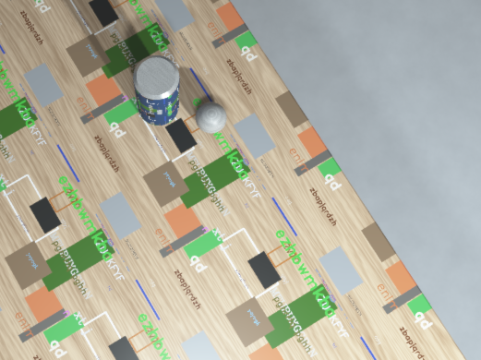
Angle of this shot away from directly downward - 11°
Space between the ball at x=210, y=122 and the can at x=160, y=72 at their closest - 1 inch
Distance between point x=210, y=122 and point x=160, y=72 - 5 inches
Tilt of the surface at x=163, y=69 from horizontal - 0°
